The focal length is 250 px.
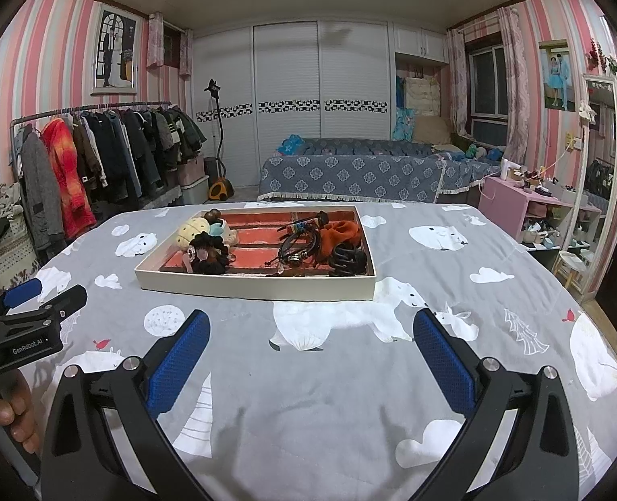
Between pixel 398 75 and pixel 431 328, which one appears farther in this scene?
pixel 398 75

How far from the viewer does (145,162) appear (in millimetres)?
1587

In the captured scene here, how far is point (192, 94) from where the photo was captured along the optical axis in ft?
9.64

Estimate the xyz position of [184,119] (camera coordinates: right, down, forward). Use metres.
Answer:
(-1.328, -1.387, 2.153)

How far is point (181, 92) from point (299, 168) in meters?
2.79

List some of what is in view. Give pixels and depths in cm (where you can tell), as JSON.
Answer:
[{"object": "tray", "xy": [252, 286], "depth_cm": 28.5}, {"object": "tangled bracelets", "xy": [299, 244]}]

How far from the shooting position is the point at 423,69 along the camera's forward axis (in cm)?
280.0

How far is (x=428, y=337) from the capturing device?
0.09 metres

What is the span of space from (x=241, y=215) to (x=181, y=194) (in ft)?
8.36

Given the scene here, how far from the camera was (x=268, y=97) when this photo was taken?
3.02 metres

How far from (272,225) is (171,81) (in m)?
3.49

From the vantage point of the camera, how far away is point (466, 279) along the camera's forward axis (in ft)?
0.96

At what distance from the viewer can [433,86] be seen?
283.4 centimetres

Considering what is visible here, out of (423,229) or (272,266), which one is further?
(423,229)

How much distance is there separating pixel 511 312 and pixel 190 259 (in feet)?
1.41

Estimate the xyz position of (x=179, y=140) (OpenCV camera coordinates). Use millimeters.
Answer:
(-1257, -1061, 2011)

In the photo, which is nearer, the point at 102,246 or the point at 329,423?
the point at 329,423

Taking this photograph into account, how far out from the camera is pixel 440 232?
423mm
